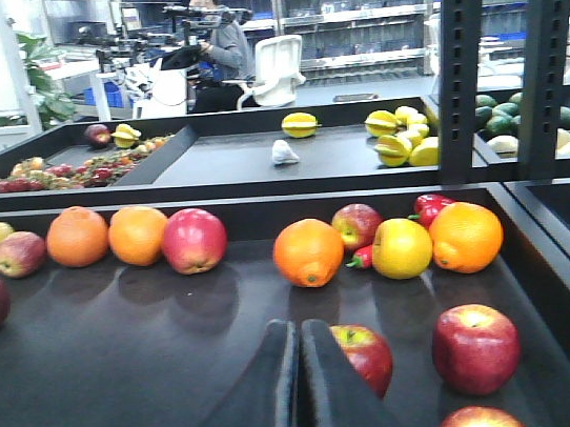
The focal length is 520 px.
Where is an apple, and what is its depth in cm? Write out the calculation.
Pixel: (474, 340)
Edge pixels: (476, 304), (476, 394)
Size in pixels = 394 - 304 = 90 px
Actual size ~ 8.4 cm
Distance = focal length * actual size / size in pixels = 520 * 8.4 / 90 = 48.5 cm
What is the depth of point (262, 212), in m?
0.875
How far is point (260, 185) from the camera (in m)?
0.967
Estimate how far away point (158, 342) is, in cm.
63.4
